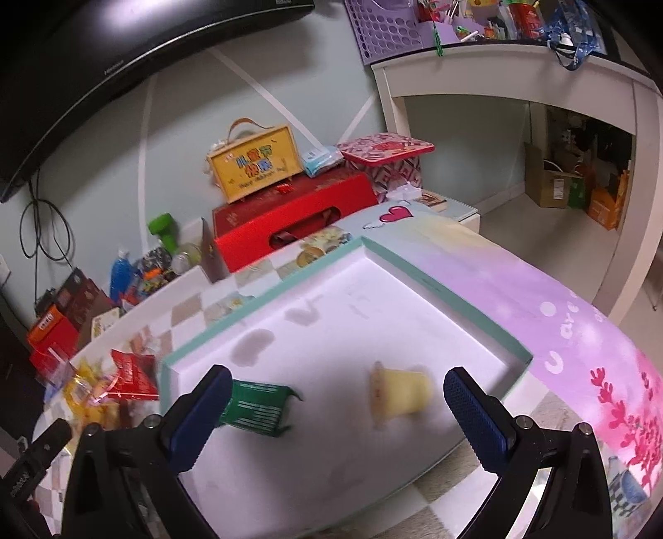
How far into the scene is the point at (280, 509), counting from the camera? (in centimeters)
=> 13.5 cm.
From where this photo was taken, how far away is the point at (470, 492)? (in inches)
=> 4.4 in.
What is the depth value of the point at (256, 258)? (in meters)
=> 0.453 m.
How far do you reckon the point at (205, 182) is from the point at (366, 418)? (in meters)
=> 0.653 m.
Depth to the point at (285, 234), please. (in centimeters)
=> 46.4 cm.
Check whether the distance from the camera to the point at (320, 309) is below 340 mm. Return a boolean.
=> True
